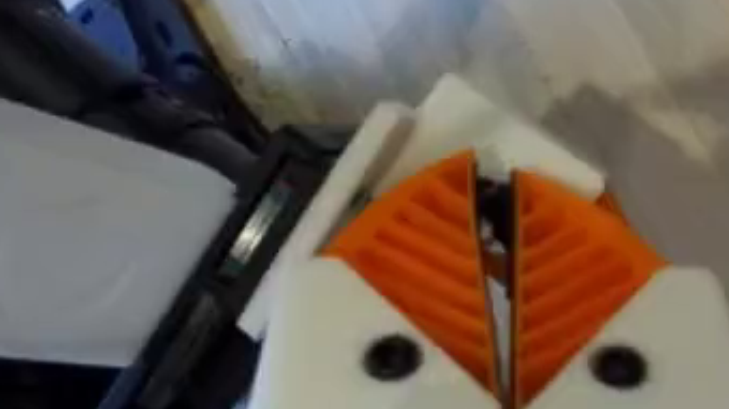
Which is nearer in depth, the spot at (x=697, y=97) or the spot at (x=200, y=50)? spot at (x=697, y=97)
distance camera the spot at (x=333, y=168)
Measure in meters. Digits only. 0.206
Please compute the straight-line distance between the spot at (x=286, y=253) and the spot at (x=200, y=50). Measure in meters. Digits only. 0.255
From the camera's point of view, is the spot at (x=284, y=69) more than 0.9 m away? No.
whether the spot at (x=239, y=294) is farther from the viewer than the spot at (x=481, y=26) No.
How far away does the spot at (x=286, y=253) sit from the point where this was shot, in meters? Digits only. 0.206
